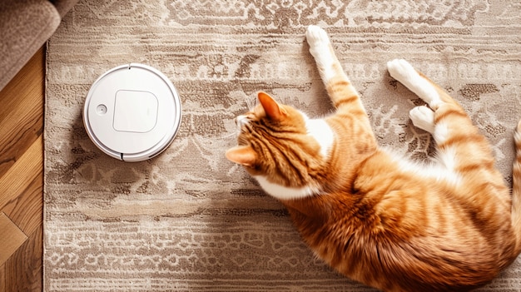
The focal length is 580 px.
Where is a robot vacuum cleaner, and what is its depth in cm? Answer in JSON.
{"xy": [132, 112], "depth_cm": 192.9}
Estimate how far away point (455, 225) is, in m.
1.679
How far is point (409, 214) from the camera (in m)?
1.683
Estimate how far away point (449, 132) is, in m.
1.854
